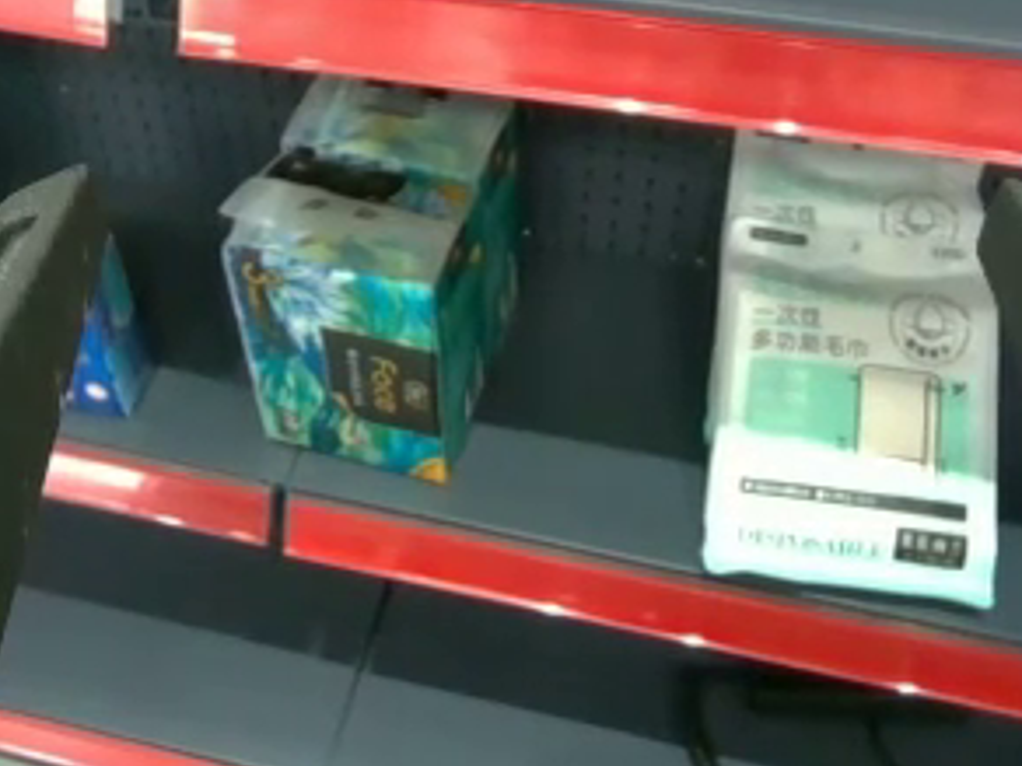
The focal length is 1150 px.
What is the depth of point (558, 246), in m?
0.88
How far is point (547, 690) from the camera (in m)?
0.97
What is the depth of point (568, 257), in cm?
87.4
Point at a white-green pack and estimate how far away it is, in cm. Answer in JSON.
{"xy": [852, 393], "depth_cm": 69.5}
